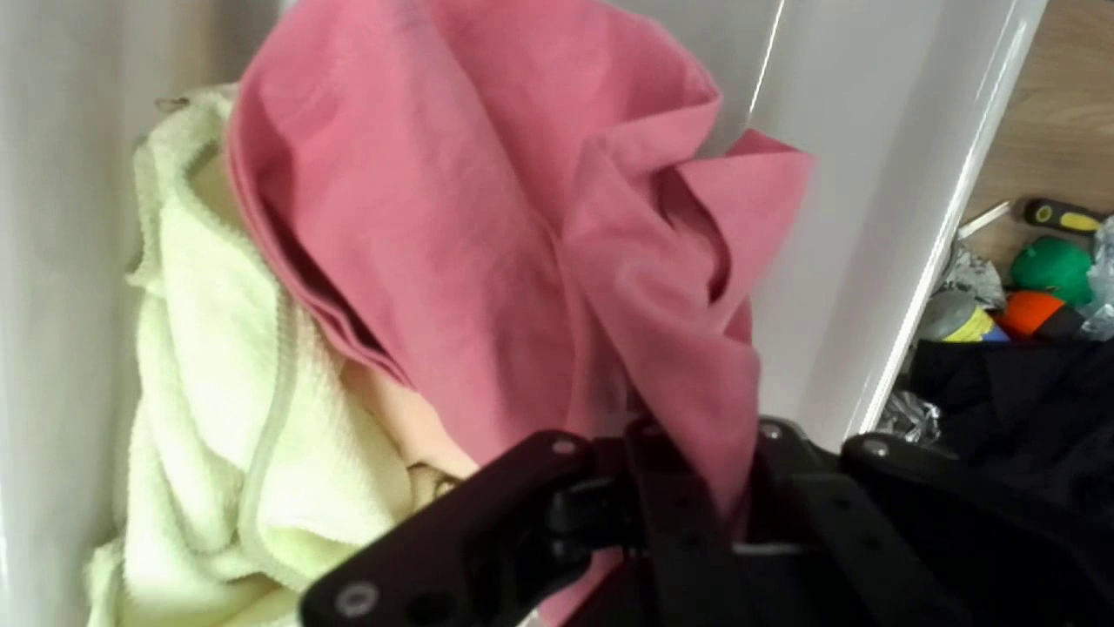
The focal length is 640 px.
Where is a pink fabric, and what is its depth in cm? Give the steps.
Pixel: (512, 246)
Edges: (230, 171), (758, 275)
Size in the image = √((758 - 230)² + (275 - 171)²) = 538 px
Real size ≈ 13.9 cm
Depth = focal length · real size / size in the image = 640 · 13.9 / 538 = 16.5 cm
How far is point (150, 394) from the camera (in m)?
0.202
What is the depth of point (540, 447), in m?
0.119
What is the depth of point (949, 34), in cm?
19.7
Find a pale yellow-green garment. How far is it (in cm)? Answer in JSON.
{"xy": [272, 482], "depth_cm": 20.1}
